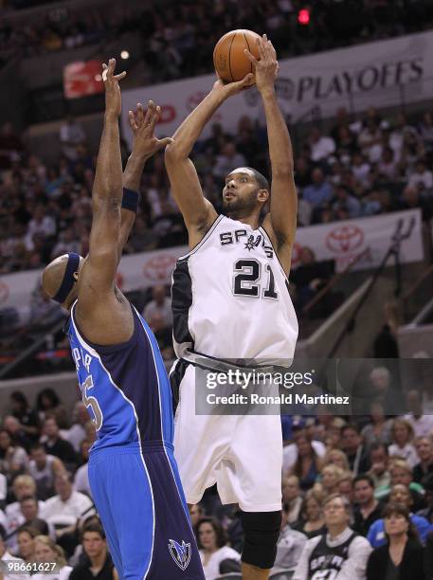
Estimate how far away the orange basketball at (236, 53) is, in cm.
639.1
